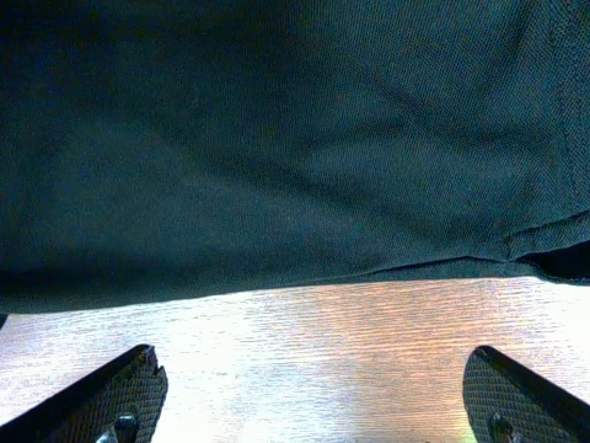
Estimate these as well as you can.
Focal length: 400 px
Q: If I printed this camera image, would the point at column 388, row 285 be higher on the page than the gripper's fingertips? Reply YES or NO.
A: YES
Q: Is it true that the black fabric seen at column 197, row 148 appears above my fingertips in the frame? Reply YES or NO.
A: YES
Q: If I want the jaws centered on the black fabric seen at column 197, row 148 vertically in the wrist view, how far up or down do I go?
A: 2.8 cm up
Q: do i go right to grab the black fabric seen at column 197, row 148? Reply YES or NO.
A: NO
